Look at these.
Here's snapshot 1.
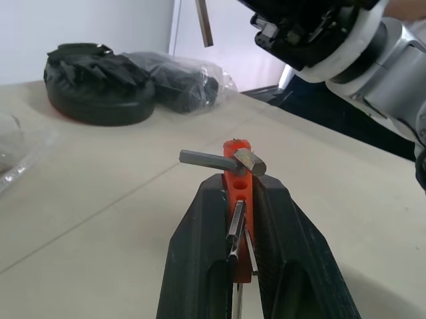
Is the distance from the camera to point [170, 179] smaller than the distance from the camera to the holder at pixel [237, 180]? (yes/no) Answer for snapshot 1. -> No.
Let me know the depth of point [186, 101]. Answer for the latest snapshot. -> 54.8 cm.
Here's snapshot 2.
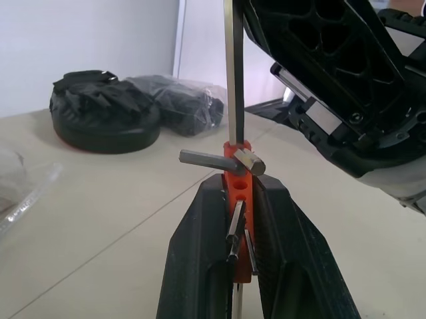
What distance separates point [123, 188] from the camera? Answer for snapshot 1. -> 33.8 cm.
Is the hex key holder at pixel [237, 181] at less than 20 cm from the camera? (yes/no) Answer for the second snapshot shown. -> Yes.
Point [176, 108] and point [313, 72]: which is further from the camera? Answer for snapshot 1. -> Point [176, 108].
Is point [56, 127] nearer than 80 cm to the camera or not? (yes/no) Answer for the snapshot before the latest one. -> Yes.
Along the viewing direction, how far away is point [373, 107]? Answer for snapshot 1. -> 18.5 cm.
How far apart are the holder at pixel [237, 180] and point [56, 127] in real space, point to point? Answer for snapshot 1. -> 42.8 cm.
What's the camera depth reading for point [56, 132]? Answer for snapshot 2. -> 46.9 cm.
